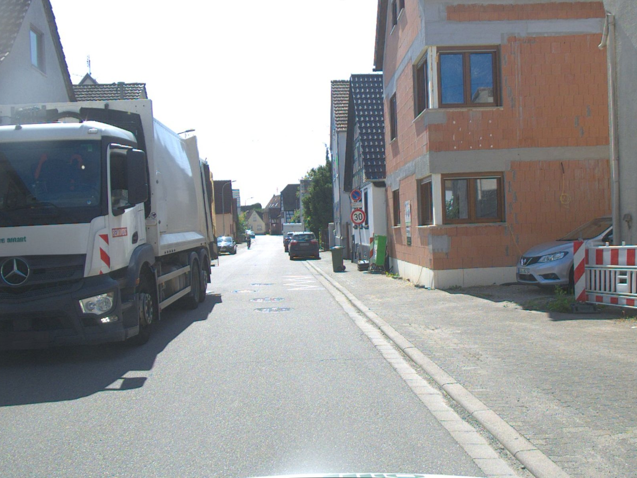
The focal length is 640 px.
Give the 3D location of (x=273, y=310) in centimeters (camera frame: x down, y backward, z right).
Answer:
(139, -1322, -91)

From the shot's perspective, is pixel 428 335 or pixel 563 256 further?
pixel 563 256

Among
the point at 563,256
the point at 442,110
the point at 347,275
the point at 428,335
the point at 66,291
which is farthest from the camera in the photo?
the point at 347,275

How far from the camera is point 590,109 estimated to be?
51.8ft

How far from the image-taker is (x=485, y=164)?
1572 centimetres

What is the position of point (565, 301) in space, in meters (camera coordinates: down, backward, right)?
(1.05, -11.29, 4.38)

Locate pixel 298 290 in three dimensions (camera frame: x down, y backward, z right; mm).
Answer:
(1333, -17434, -526)

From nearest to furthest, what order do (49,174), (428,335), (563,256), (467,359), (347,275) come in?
(467,359) < (428,335) < (49,174) < (563,256) < (347,275)

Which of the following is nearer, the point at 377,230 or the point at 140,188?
the point at 140,188

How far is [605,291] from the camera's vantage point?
507 inches

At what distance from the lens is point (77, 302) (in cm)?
841

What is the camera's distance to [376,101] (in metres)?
26.6

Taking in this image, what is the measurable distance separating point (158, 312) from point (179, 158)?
3.91 meters

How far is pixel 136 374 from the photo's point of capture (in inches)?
289

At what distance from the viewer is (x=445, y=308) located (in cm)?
1212

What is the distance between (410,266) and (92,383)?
13232mm

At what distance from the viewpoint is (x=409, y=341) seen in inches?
346

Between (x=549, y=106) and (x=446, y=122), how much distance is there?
2606mm

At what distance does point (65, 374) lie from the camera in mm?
7562

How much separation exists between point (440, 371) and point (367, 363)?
108cm

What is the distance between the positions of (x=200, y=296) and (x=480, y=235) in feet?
22.7

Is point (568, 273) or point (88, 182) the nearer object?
point (88, 182)

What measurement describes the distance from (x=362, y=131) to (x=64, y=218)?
60.1 ft
